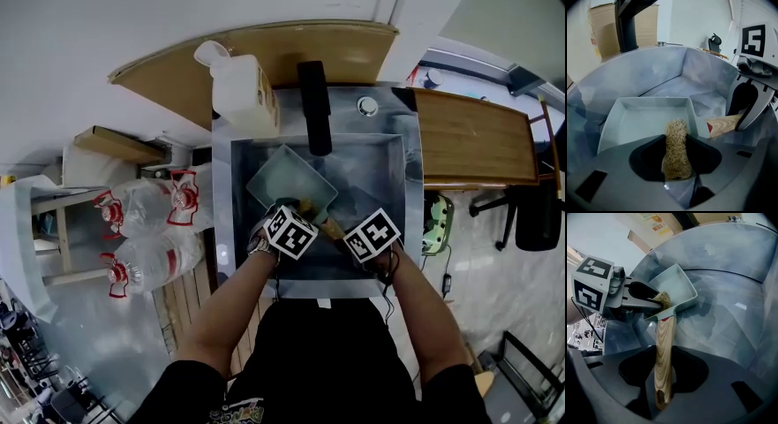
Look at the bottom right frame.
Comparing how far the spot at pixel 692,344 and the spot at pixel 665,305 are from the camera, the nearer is the spot at pixel 692,344.
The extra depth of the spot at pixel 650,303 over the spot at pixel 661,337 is 20 mm.
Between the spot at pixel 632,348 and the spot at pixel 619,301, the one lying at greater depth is the spot at pixel 632,348.
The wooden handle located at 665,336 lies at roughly 111 mm from the camera.
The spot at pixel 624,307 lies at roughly 99 mm from the camera.
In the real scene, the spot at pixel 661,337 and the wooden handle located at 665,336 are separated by 9 mm, point to point.
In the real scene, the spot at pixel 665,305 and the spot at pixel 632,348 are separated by 165 mm, point to point.
